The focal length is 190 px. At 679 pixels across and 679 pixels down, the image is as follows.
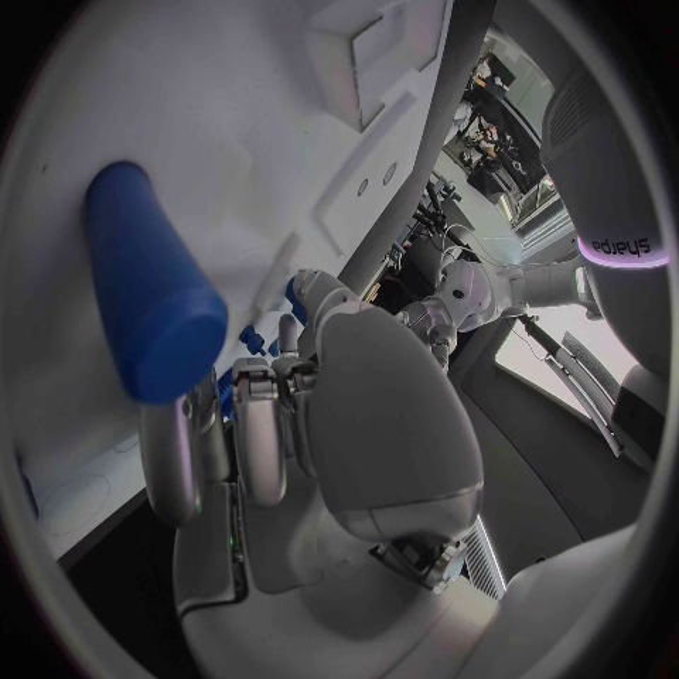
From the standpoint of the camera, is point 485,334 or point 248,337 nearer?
point 248,337

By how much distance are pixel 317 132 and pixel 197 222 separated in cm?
6.7

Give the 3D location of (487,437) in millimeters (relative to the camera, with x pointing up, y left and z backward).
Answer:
(-749, -1455, -1370)

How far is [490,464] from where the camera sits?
116.9cm

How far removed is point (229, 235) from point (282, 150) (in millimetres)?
37

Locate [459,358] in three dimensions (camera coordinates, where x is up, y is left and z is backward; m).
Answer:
(-0.257, -2.093, -2.787)

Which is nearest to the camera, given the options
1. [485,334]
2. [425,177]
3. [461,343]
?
[425,177]

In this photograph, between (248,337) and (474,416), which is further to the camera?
(474,416)

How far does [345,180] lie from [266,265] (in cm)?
7.0

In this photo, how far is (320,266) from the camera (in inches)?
7.13

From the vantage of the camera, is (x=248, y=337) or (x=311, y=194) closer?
(x=311, y=194)

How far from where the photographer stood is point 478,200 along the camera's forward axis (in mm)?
1941

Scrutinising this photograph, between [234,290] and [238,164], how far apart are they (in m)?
0.06

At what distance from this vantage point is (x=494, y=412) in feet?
4.79

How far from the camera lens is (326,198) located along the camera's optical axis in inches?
4.52

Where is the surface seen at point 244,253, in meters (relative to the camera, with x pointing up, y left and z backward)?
(0.034, 0.045, -0.085)

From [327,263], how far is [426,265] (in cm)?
147.7

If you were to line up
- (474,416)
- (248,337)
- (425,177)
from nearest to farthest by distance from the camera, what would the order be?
(248,337) < (425,177) < (474,416)

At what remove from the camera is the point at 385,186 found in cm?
17.1

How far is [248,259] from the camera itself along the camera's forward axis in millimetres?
91

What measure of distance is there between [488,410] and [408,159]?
86.58 inches

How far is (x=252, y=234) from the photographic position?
8.2cm

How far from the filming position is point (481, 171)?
1652 mm
